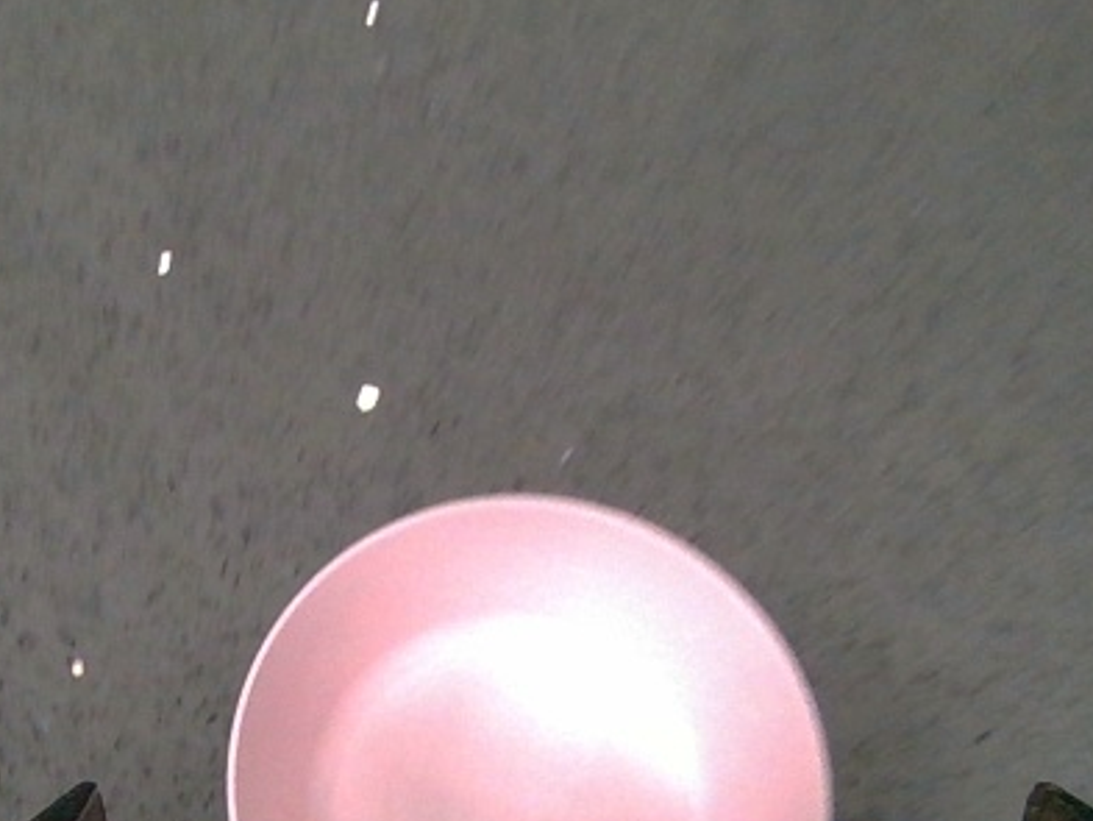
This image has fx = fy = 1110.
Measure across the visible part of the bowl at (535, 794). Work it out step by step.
Actual size: about 12.1 cm
Edges: (229, 795), (830, 795)
Size in pixels = 830 - 229 = 601 px
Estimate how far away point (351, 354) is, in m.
0.31
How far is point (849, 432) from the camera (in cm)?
31.0
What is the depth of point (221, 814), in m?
0.26
